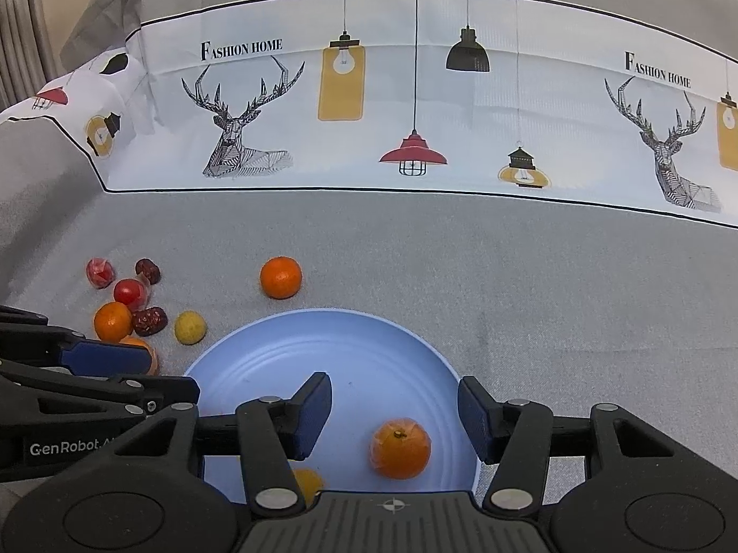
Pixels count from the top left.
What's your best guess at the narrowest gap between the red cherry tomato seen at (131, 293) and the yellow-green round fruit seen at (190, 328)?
55 millimetres.

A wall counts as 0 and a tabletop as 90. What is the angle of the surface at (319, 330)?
42 deg.

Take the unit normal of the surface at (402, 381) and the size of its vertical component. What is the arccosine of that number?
17 deg.

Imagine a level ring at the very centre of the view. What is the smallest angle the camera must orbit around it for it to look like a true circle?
45 deg.

